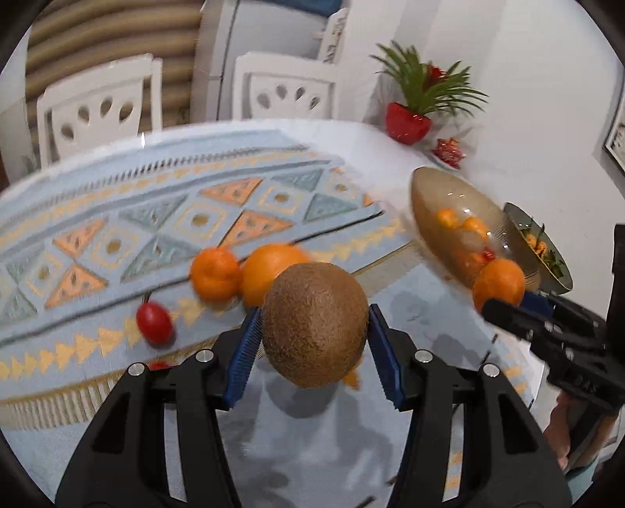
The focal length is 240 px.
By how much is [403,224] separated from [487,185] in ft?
1.815

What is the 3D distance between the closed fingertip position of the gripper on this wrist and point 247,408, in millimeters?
84

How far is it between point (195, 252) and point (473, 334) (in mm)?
303

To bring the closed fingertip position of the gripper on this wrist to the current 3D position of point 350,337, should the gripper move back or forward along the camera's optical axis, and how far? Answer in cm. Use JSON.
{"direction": "back", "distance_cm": 3.3}

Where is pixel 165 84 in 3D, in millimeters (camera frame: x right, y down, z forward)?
(-942, -1064, 1051)

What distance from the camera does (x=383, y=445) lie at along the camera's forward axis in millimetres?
130

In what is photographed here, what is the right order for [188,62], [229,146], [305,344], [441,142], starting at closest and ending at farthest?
[305,344] → [229,146] → [441,142] → [188,62]

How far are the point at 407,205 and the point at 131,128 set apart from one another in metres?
0.647

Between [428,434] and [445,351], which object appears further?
[445,351]

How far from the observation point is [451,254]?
0.793ft

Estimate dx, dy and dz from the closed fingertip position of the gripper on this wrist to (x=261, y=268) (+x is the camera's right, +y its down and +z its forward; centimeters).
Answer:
(-3.3, -2.3, 2.6)

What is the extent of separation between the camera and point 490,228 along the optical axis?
1.222ft

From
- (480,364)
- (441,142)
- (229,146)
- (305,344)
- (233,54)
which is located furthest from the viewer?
(233,54)

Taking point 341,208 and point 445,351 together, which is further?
point 341,208

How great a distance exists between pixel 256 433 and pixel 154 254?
0.572 feet

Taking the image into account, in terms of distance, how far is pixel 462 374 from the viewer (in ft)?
0.220

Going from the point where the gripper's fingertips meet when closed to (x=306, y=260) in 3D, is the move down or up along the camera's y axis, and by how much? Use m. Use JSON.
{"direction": "up", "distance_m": 0.028}

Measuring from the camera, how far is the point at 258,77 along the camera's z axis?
0.509 m

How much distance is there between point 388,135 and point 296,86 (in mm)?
325

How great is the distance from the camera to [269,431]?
0.410 ft

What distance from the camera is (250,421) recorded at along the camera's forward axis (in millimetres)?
127

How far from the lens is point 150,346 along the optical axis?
0.454 feet

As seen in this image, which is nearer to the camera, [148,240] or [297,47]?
[148,240]

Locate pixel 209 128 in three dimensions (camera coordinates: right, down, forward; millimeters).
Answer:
(-211, -249, 416)

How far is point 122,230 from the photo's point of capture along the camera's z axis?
7.51 inches

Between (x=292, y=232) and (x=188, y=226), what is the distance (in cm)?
11.0

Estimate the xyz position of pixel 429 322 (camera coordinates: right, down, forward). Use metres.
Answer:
(0.118, 0.073, 0.216)
